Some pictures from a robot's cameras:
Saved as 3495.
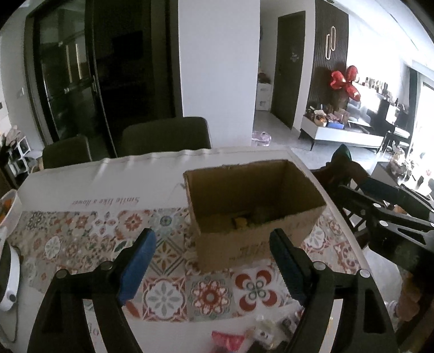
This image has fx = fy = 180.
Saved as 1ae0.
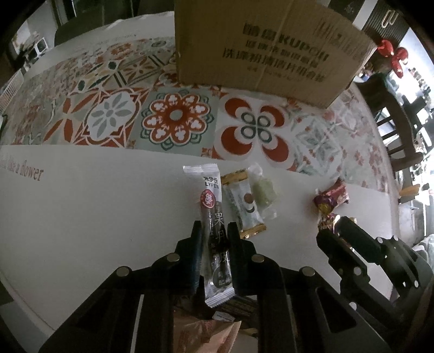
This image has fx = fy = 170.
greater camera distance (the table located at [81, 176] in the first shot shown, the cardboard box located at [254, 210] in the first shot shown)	table
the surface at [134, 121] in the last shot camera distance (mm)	161
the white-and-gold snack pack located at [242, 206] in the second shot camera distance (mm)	136
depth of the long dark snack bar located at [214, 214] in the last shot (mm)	117
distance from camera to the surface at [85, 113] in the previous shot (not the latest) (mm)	1200
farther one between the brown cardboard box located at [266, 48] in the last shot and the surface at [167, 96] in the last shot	surface at [167, 96] in the last shot
